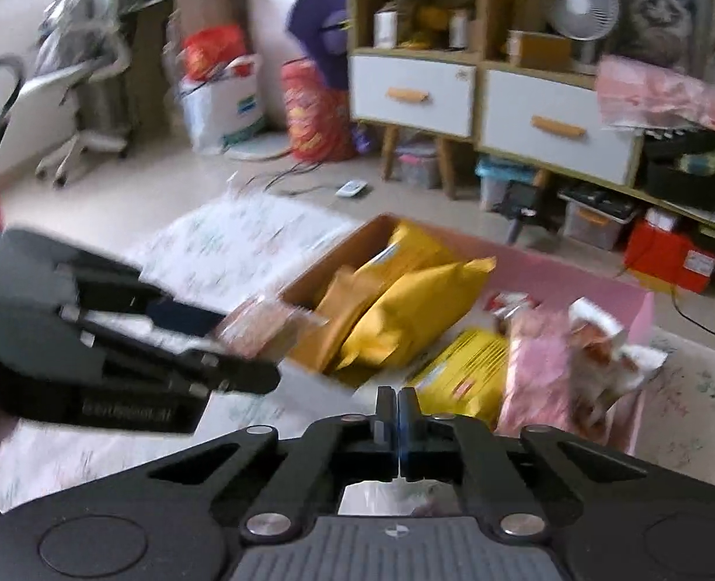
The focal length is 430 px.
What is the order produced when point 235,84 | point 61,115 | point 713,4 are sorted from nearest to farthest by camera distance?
point 713,4 → point 235,84 → point 61,115

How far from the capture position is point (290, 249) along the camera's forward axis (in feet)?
1.45

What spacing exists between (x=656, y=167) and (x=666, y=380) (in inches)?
27.22

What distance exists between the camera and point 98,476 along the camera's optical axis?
0.24 metres

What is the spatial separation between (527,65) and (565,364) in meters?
0.86

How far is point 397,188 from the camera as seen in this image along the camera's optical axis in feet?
4.06

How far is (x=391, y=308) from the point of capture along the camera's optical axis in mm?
270

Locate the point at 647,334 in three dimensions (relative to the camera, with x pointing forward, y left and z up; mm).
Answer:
(251, -199, -30)

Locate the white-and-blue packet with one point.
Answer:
[391,494]

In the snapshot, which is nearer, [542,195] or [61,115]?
[542,195]

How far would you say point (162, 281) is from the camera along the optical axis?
41.4 cm

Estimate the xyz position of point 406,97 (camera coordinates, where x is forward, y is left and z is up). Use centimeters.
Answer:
(102.6, -11.7, 49.3)

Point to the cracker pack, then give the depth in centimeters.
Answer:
(263, 324), 22.4 centimeters

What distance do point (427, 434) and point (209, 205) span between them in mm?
506

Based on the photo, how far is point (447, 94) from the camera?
97.0 centimetres

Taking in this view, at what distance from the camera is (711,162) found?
0.63 m

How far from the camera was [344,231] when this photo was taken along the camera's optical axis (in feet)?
1.51

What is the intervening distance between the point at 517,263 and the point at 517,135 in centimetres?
71.2

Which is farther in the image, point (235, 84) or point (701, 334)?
point (235, 84)
